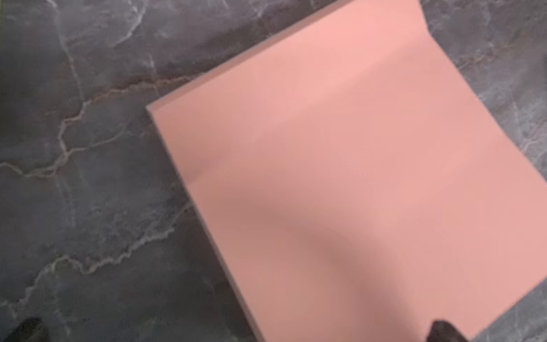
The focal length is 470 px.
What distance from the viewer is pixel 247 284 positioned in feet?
0.346

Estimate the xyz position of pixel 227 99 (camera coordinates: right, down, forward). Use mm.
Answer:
(-11, -16, 107)

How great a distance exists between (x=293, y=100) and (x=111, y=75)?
0.044m

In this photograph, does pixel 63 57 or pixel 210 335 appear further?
pixel 210 335

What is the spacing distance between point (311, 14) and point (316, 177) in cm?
4.4

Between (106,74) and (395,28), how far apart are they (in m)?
0.074

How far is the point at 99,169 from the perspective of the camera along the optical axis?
109mm

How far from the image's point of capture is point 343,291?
0.105m

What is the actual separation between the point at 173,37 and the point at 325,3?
0.043 meters

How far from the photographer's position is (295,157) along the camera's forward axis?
4.30 inches

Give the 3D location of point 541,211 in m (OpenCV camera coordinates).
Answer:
(0.062, 0.008, 0.120)

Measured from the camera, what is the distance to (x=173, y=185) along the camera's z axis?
4.61 inches

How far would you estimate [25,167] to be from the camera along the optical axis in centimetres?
10.3

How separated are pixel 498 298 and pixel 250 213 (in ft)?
0.183

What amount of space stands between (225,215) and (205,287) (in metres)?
0.027

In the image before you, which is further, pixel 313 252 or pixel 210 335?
pixel 210 335

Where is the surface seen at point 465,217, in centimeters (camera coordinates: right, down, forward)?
(4.3, 0.9, 11.5)

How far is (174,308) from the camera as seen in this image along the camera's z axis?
123 mm

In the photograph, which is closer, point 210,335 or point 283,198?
point 283,198

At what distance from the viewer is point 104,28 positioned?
4.08 inches

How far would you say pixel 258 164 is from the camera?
108 mm
